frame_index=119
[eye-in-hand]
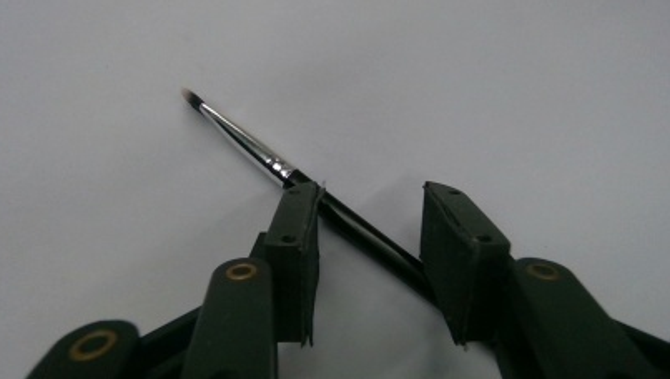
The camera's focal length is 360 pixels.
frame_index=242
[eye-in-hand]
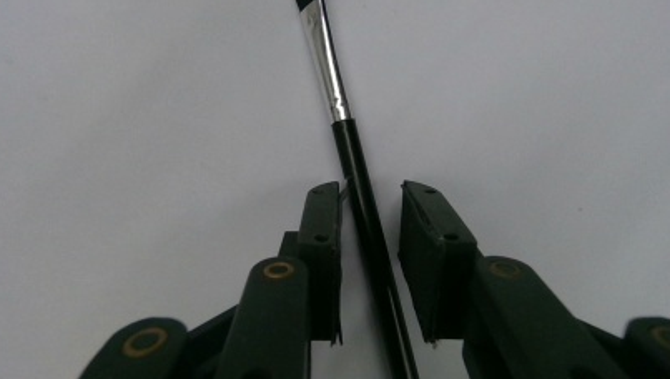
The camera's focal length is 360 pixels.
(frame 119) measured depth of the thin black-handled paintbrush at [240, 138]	4.9 inches
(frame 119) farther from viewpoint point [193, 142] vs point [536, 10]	point [536, 10]
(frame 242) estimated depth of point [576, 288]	4.3 inches
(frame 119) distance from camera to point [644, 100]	5.2 inches
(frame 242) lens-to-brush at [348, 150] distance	4.3 inches
